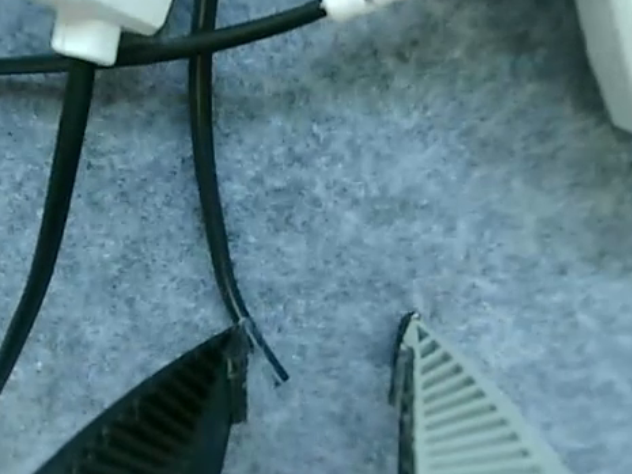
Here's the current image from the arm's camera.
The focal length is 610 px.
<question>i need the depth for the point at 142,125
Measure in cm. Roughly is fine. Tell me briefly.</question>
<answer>Roughly 14 centimeters from the viewpoint.</answer>
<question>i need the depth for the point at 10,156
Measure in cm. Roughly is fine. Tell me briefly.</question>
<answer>Roughly 15 centimeters from the viewpoint.</answer>
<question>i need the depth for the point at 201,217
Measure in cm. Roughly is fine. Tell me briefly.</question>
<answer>Roughly 14 centimeters from the viewpoint.</answer>
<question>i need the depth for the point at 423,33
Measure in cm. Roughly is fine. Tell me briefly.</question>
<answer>Roughly 12 centimeters from the viewpoint.</answer>
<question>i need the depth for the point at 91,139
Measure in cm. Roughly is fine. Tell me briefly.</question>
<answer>Roughly 14 centimeters from the viewpoint.</answer>
